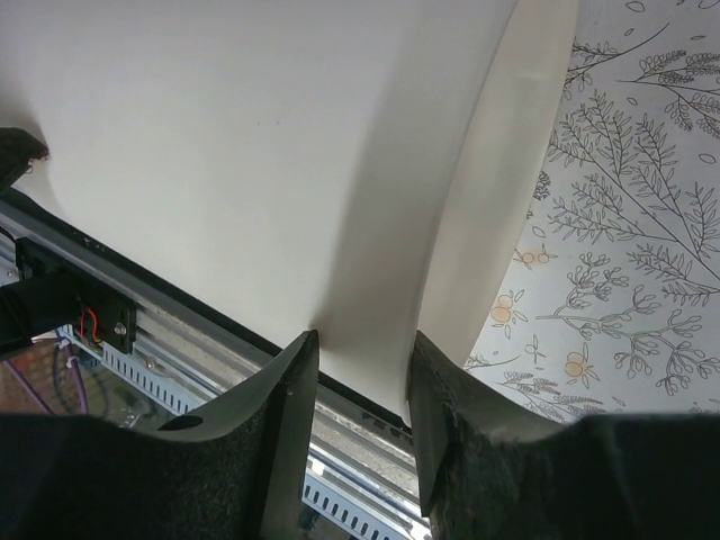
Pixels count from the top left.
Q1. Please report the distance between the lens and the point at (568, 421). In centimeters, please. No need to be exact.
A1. About 4 centimeters.

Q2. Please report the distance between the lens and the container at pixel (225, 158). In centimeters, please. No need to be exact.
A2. About 14 centimeters.

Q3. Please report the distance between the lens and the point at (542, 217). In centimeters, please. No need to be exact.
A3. About 27 centimeters.

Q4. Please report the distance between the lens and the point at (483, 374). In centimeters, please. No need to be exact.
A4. About 32 centimeters.

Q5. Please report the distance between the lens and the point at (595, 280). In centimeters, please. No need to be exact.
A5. About 26 centimeters.

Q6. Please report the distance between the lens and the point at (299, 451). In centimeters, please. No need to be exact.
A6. About 10 centimeters.

